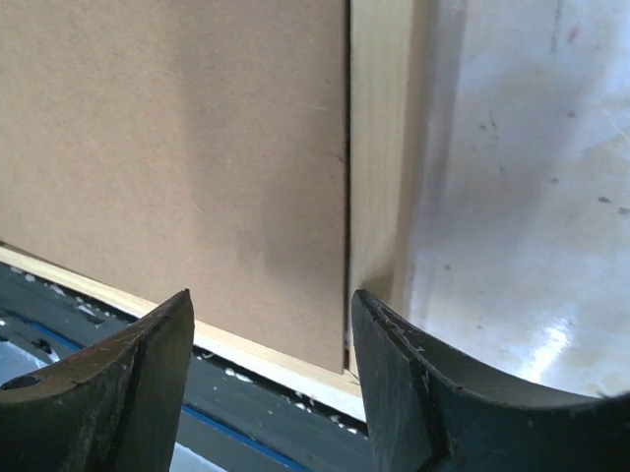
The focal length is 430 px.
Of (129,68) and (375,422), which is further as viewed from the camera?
(129,68)

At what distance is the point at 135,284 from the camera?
0.233 metres

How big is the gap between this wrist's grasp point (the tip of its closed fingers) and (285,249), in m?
0.024

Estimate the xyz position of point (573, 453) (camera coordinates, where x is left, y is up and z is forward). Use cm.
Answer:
(-2.6, -2.2, 4.5)

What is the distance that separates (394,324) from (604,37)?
8.2 cm

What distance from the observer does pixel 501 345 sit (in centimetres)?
15.5

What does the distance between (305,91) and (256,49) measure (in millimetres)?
20

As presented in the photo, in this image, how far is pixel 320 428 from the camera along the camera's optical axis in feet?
0.757

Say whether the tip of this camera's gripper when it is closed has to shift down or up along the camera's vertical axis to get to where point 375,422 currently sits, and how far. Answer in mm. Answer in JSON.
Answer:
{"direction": "down", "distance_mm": 28}

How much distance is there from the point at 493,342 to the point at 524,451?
0.365 ft

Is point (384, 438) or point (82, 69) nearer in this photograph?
point (384, 438)

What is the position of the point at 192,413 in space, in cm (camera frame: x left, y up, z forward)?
(8.5, -12.3, 28.8)

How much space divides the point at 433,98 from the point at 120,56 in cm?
11.3

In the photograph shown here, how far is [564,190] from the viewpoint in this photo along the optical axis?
120 mm

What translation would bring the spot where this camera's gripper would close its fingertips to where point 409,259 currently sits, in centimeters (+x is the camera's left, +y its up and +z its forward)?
(-4.8, 1.3, 0.5)

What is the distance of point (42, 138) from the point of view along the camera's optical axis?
20.1cm

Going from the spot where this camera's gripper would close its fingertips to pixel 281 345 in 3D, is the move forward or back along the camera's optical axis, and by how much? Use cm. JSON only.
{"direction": "forward", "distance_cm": 5.2}

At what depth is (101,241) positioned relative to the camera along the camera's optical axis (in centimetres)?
22.6

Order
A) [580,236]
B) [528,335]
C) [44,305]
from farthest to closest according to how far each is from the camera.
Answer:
[44,305], [528,335], [580,236]

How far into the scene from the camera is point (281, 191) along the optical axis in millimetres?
152

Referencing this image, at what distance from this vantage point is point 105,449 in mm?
70

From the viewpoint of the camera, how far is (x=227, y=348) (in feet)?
0.752

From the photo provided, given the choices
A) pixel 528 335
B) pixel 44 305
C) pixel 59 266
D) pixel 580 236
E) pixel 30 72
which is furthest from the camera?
pixel 44 305

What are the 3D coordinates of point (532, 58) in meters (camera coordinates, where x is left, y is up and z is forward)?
(-0.053, 0.044, 0.108)

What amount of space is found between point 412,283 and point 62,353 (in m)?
0.315

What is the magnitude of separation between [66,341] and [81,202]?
0.577ft

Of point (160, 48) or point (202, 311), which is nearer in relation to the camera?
point (160, 48)
